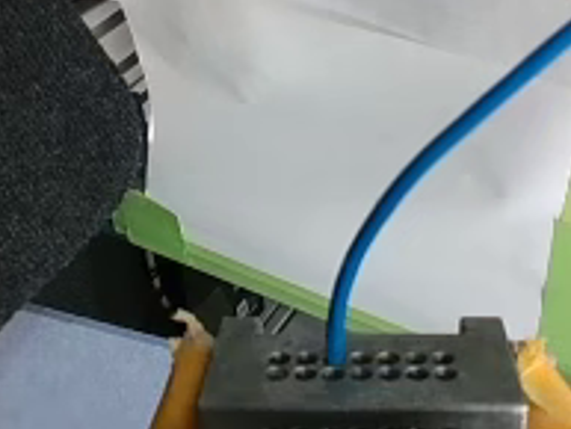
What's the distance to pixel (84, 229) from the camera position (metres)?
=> ~0.512 metres
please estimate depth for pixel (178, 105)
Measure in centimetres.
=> ~51.0 centimetres
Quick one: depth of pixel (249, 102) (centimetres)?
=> ~46.5 centimetres
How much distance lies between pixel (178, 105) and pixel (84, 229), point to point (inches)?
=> ~3.5 inches
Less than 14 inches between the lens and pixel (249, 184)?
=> No
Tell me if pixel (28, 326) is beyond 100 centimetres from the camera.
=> No
